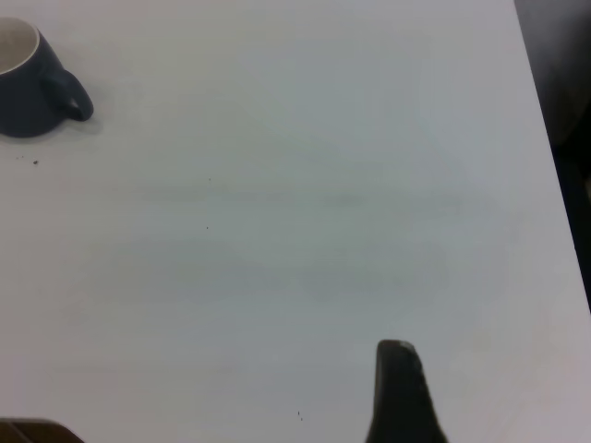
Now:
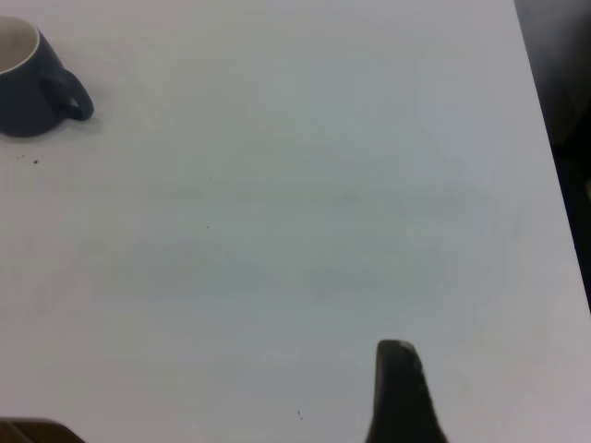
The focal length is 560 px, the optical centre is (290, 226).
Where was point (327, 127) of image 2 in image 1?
[327, 128]
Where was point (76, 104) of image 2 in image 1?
[75, 105]
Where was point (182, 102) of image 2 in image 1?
[182, 103]
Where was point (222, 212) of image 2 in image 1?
[221, 213]
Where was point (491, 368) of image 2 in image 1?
[491, 369]
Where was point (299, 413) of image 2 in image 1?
[299, 413]
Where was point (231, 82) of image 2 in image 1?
[231, 83]
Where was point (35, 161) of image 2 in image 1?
[35, 162]
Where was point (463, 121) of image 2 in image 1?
[462, 121]
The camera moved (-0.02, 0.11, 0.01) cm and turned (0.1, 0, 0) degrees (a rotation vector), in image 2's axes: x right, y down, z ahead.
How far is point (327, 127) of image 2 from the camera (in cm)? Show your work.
Match in image 1: (327, 128)
Lens distortion: small
With the camera's turn undone = (327, 128) rotated by (-0.1, 0, 0) degrees = (327, 129)
Disparity in y = 129 − 127 = 2 px, too small to triangulate
Depth ≈ 58.5 cm
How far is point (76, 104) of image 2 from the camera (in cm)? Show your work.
Match in image 1: (75, 105)
Lens distortion: small
With the camera's turn undone = (75, 105) rotated by (-0.1, 0, 0) degrees = (75, 106)
Disparity in y = 106 − 104 = 2 px, too small to triangulate
Depth ≈ 55.2 cm
